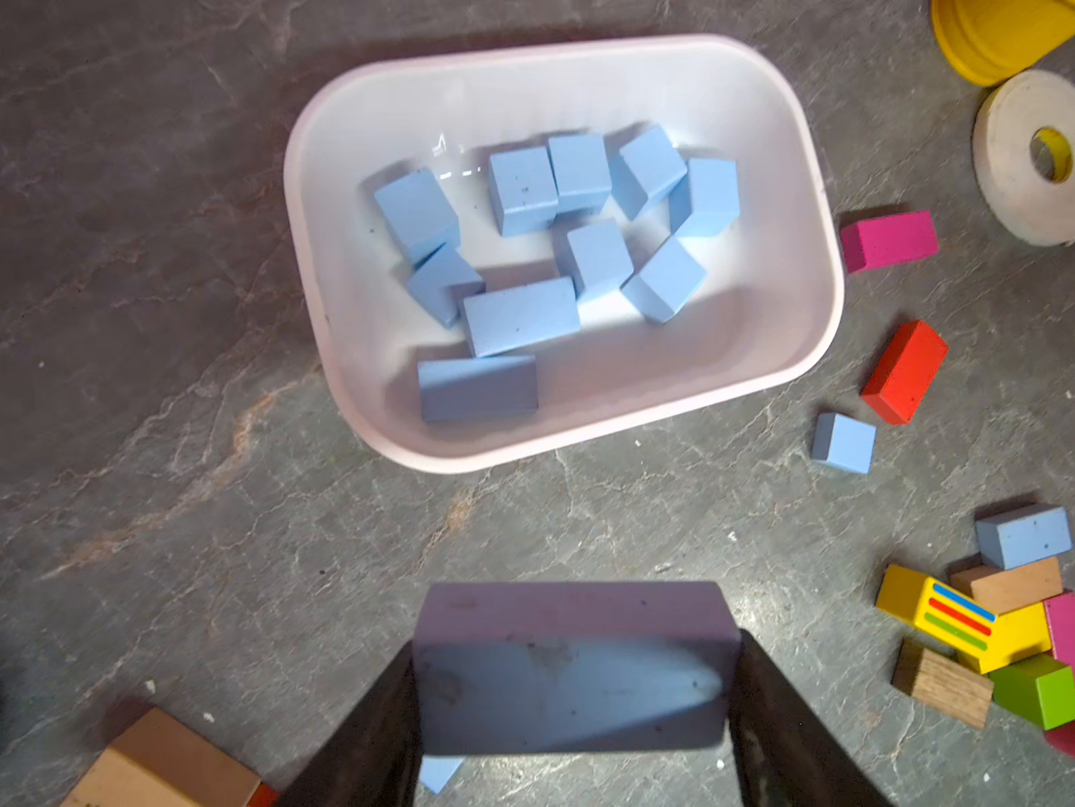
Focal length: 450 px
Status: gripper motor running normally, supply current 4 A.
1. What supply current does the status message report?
4 A
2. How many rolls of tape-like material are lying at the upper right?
One
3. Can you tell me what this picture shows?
A gripper holds a blue block over a dark, veined surface, near a white tray of light blue blocks, with colourful blocks scattered to the right.
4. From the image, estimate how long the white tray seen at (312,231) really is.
~9.7 in.
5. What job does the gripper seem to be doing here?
Sorting blue blocks into a tray
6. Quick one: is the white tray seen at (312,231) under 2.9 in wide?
No.
